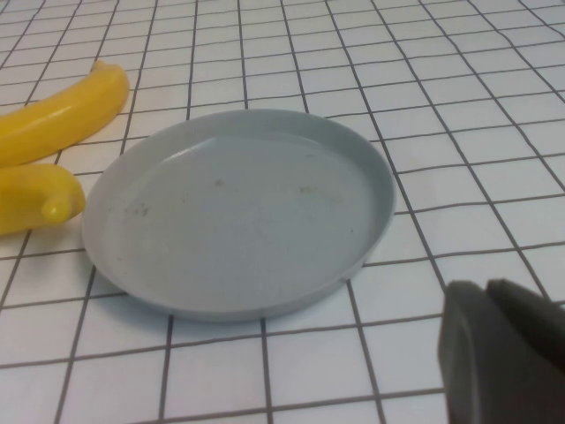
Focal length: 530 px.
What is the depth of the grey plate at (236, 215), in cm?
30.8
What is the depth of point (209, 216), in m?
0.331
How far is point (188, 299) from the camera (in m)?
0.283
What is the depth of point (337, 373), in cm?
24.7
